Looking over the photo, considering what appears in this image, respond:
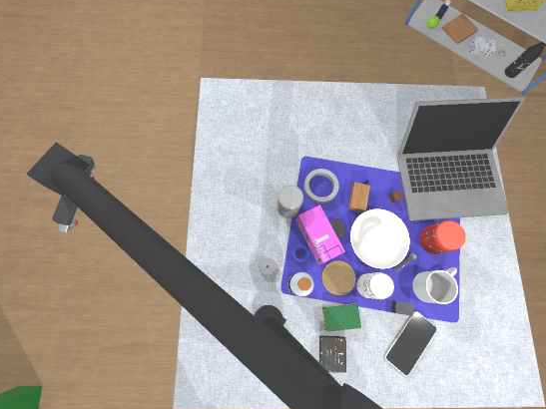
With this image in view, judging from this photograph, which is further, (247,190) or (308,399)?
(247,190)

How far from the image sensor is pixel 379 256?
92.4 centimetres

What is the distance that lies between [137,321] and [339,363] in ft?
3.564

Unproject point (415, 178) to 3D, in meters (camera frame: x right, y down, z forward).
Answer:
(0.436, -0.081, 0.977)

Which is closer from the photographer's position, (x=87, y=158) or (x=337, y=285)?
(x=87, y=158)

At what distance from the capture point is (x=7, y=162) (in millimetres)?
1736

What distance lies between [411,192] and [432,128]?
0.194 metres

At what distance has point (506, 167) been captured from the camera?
1.776 metres

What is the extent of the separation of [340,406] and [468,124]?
885 mm

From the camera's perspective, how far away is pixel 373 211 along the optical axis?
36.60 inches

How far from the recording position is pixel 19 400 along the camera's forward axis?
1.350 m

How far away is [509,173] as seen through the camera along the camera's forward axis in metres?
1.768

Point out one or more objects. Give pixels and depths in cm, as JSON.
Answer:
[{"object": "bowl", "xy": [379, 238], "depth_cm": 93.8}, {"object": "laptop", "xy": [454, 158], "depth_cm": 99.5}, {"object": "block", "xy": [402, 308], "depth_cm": 86.9}, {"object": "bottle", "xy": [300, 284], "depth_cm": 73.3}]

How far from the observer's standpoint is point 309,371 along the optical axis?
0.350 meters

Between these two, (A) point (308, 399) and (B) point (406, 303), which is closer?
(A) point (308, 399)

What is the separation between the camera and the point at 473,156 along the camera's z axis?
99.7cm

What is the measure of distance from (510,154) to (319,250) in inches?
62.93

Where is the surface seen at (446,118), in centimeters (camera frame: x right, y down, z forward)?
(49.0, -24.3, 89.5)
